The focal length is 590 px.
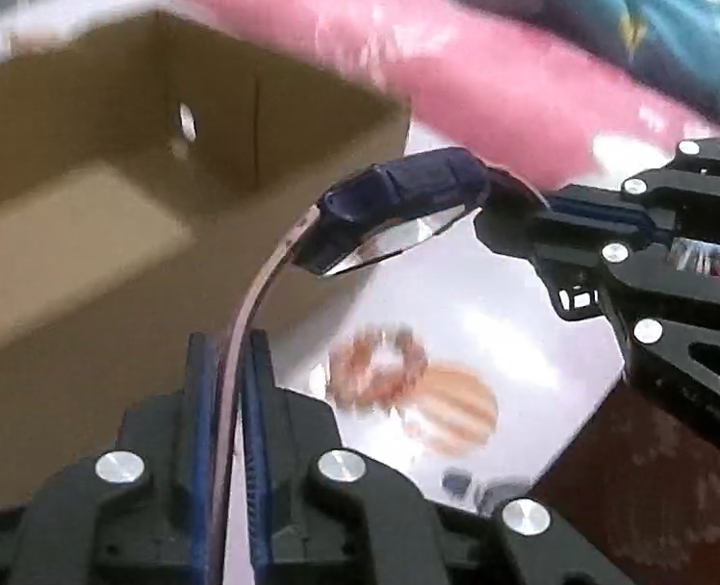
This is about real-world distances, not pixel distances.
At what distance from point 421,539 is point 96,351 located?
0.162 meters

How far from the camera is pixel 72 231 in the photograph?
1.122ft

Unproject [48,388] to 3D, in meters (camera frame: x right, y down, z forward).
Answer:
(-0.109, 0.037, 0.188)

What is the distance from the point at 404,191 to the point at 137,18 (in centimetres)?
31.9

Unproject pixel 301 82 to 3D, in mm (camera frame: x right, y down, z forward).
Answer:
(-32, -125, 336)

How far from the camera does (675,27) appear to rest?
58.4 cm

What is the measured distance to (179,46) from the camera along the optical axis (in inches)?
14.85

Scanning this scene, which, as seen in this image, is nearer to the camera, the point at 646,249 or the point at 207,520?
the point at 207,520

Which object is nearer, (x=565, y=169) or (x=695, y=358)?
(x=695, y=358)

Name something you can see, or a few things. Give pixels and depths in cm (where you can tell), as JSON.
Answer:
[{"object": "pink strap", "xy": [231, 429]}, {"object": "dark blue case", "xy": [394, 198], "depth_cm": 13.6}, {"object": "beaded bracelet", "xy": [375, 365]}, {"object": "open cardboard box", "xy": [42, 179], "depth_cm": 36.1}]

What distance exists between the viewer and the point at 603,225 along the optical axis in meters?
0.174

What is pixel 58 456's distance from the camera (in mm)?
215

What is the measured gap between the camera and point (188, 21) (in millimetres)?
361

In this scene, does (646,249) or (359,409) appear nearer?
(646,249)

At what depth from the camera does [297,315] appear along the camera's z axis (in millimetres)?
319

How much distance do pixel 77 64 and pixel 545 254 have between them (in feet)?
1.054

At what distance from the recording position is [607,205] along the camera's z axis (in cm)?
17.8

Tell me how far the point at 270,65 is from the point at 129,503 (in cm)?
32.0
